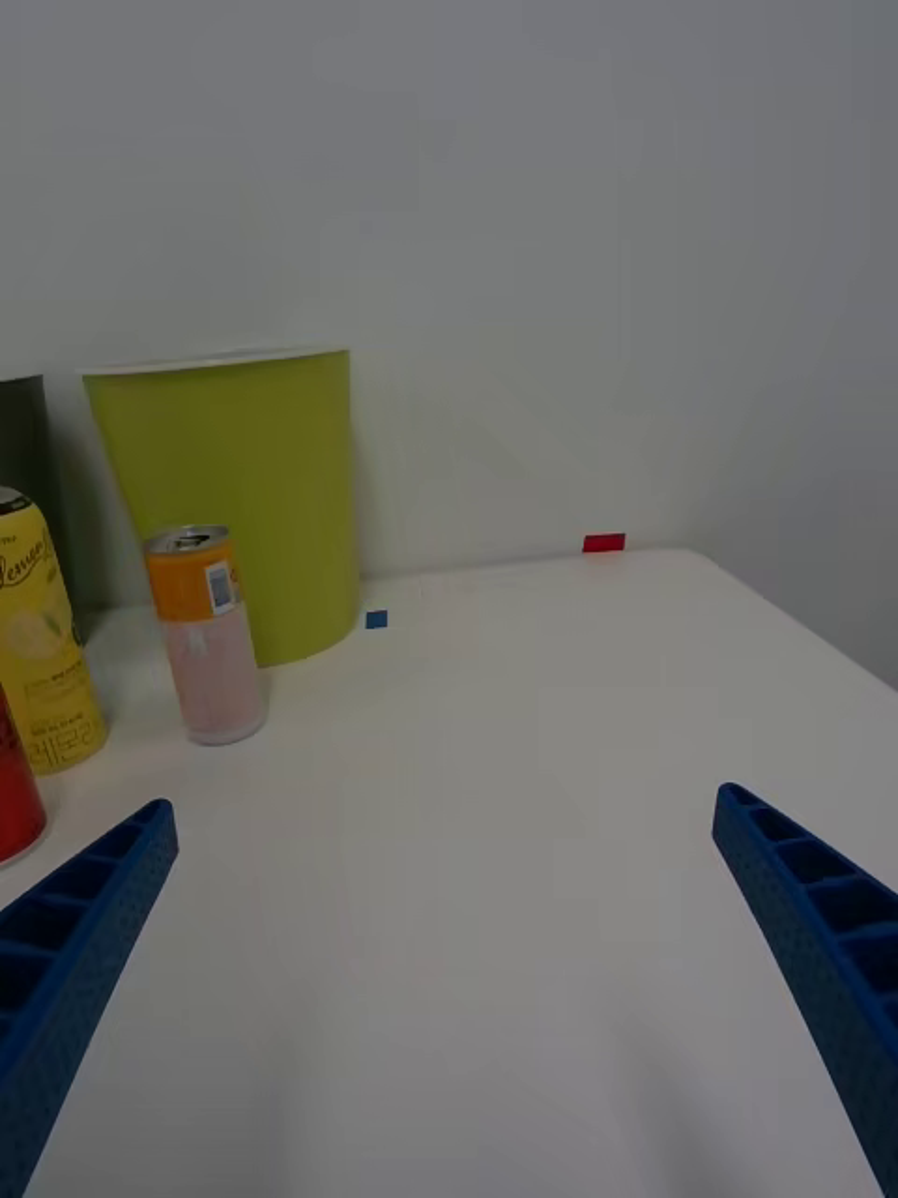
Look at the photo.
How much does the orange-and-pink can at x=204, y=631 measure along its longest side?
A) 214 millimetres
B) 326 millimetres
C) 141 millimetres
C) 141 millimetres
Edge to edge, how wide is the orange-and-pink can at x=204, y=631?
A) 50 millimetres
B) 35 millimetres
A) 50 millimetres
